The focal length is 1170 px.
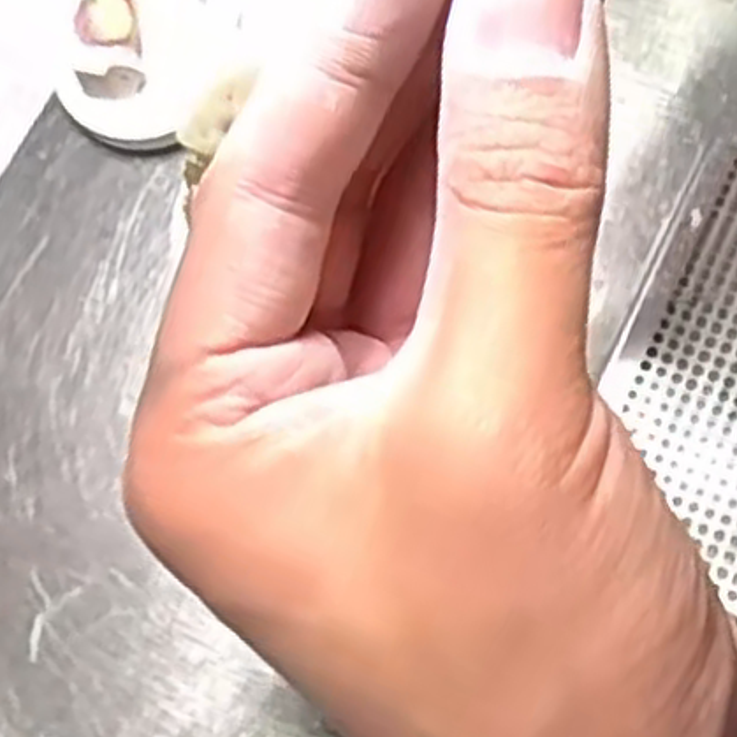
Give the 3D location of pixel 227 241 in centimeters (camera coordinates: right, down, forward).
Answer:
(-1.8, -1.6, 15.3)

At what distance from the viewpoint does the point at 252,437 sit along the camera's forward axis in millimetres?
152

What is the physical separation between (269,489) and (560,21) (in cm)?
6.9

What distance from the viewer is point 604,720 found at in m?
0.13

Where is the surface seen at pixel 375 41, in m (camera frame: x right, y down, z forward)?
(0.001, -0.041, 0.146)

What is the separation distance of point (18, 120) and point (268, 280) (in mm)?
160

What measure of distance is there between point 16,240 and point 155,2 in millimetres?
65

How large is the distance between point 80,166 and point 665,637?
0.644 ft

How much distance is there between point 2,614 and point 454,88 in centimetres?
16.8

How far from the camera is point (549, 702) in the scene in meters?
0.13

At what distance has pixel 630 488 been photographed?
13.8 centimetres

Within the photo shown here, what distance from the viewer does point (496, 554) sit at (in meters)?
0.13

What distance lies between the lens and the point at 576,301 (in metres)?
0.14

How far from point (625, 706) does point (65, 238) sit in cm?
19.0

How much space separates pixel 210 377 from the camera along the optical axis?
0.510 feet

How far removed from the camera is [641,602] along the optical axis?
0.445 feet

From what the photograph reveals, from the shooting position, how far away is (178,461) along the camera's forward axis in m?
0.15

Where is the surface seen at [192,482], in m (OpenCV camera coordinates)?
(-0.023, 0.015, 0.154)
